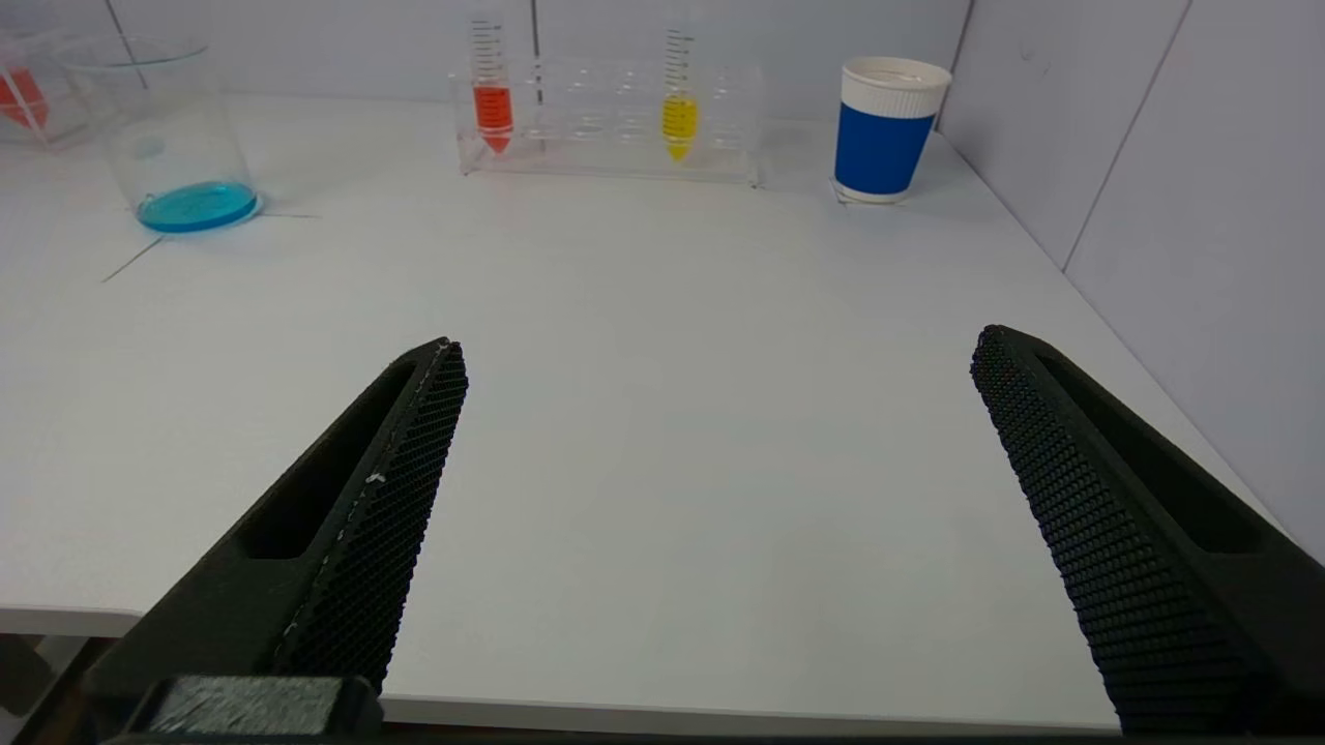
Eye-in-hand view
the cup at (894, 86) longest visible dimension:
0.107m
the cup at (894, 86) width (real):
0.063m
